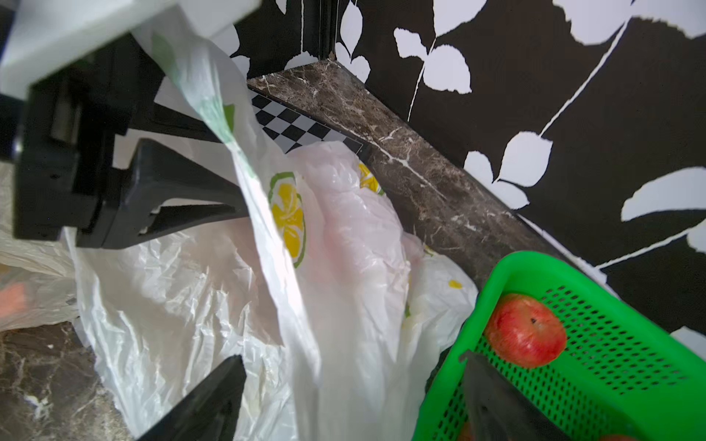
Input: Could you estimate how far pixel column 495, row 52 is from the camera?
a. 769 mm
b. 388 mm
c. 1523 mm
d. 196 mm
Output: b.
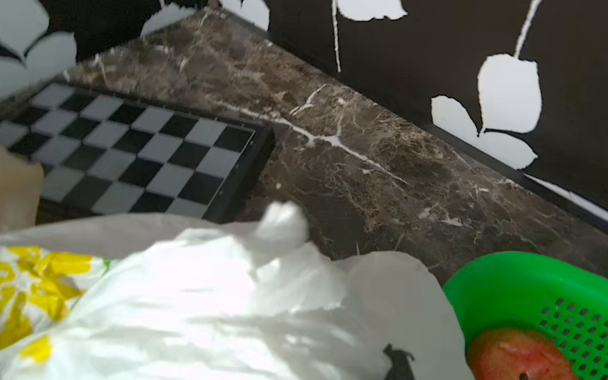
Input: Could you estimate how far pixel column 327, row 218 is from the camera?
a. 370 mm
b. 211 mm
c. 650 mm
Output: a.
